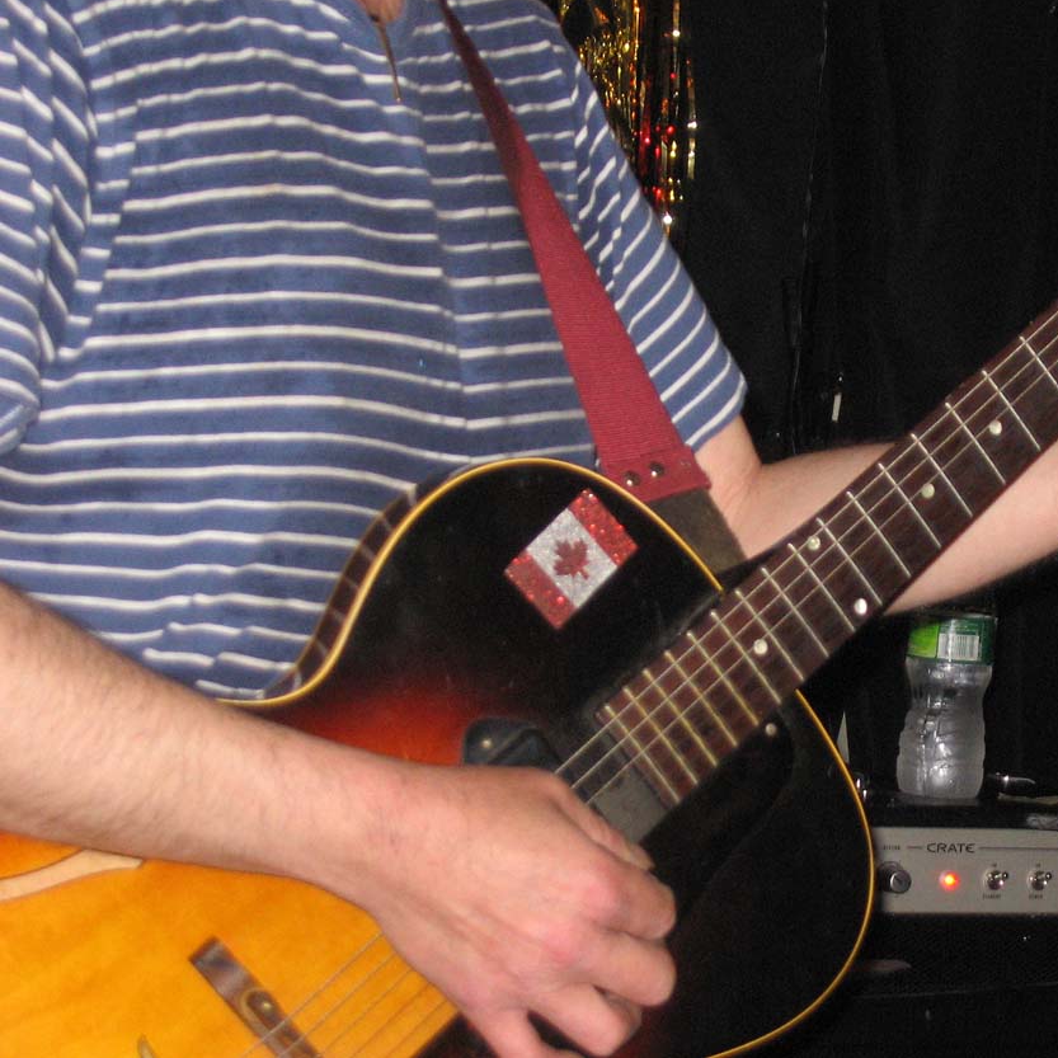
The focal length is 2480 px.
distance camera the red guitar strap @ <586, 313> 132.8 centimetres.
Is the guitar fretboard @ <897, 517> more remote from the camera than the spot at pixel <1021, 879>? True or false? False.
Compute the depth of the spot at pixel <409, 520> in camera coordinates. 113.0 centimetres.
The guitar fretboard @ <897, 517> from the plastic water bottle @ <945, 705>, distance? 103.3 centimetres.
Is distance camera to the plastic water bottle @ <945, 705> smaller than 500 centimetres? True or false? True.
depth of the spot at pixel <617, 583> 118.2 centimetres.
